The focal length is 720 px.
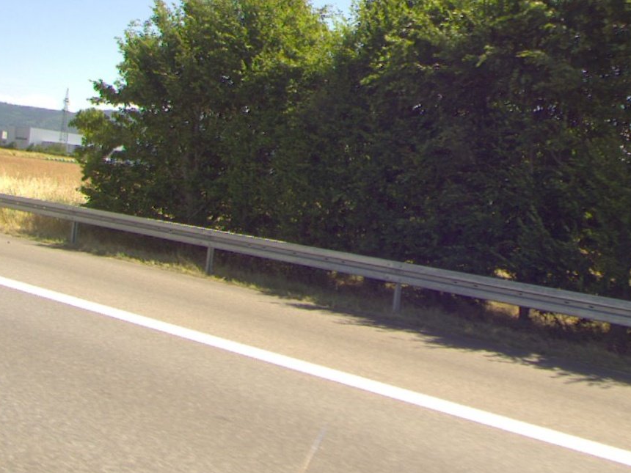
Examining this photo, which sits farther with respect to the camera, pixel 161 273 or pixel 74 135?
pixel 74 135

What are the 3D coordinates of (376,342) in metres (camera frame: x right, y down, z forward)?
(0.71, 1.17, 8.38)

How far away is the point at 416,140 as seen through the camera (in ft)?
42.1

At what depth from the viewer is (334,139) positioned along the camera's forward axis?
563 inches

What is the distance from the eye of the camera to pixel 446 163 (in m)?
12.5

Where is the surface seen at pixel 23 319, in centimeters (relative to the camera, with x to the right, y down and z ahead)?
(-283, 77, 757)

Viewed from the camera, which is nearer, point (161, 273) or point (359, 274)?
point (359, 274)

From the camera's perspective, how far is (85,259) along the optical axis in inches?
529

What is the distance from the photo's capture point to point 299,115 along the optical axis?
14.7 meters

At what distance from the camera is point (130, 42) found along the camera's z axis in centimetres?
1761

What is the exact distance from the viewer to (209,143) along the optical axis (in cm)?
1666

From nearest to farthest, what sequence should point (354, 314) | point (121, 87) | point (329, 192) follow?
point (354, 314)
point (329, 192)
point (121, 87)

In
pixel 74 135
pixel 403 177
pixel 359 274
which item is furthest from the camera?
pixel 74 135

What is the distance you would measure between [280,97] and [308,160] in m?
1.74

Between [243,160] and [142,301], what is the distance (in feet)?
21.6

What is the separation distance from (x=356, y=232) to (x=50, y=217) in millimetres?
6668

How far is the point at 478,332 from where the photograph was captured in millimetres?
10169

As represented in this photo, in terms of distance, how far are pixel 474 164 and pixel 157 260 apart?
261 inches

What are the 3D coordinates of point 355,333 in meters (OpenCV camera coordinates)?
(0.50, 1.13, 8.82)

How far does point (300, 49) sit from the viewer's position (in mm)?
15628

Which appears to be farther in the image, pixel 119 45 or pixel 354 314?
pixel 119 45

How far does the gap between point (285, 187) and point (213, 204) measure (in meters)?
2.13

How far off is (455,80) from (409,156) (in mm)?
1537
